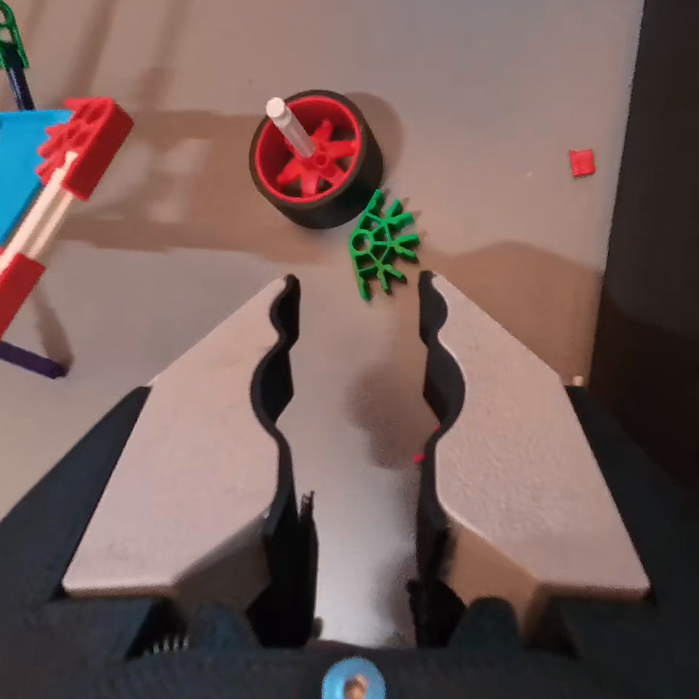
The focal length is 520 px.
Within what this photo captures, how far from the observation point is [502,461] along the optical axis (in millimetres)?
78

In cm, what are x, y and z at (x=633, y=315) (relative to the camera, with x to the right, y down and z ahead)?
(7.4, -0.9, 13.3)

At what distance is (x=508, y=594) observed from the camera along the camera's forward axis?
0.212 feet

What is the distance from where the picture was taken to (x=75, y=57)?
0.768ft

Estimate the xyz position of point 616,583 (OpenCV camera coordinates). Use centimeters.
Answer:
(3.2, 2.8, 6.3)

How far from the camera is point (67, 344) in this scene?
21.3cm

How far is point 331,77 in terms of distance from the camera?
0.193m

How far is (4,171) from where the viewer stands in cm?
13.5

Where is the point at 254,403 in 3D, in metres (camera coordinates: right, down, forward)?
(-0.016, 0.009, 0.090)

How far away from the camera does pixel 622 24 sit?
0.163 metres

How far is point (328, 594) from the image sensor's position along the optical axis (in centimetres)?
16.9

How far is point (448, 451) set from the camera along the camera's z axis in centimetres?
8.0

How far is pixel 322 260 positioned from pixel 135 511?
4.97 inches
